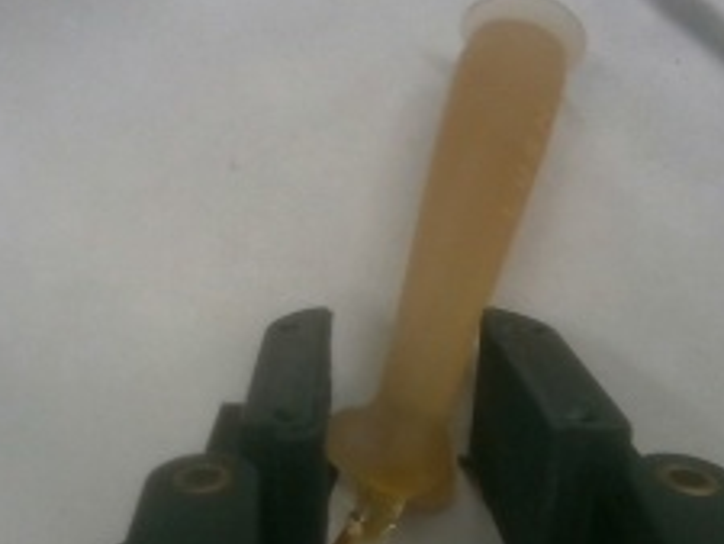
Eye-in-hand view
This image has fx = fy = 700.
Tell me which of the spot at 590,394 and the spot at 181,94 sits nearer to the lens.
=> the spot at 590,394
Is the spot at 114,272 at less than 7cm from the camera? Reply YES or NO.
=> NO
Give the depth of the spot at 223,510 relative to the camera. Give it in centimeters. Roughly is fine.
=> approximately 6cm
